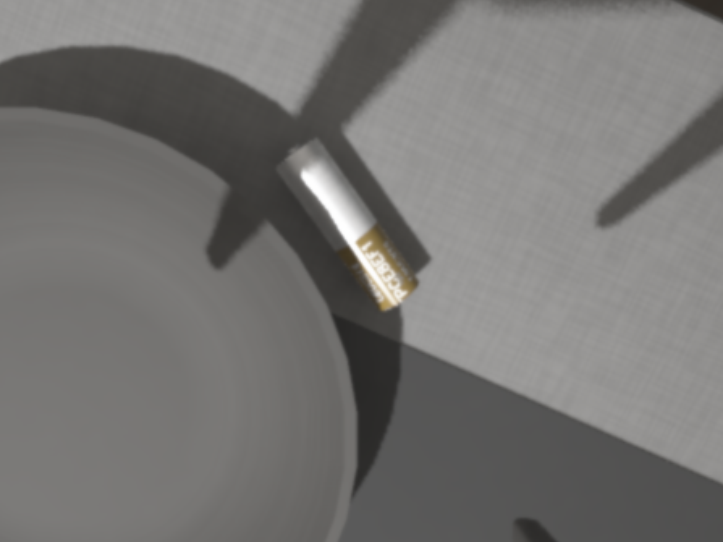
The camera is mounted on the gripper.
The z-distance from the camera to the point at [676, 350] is 200 millimeters.
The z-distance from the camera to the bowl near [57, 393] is 179 millimeters.
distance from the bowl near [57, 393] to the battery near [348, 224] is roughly 99 millimeters
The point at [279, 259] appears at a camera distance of 155 millimeters.
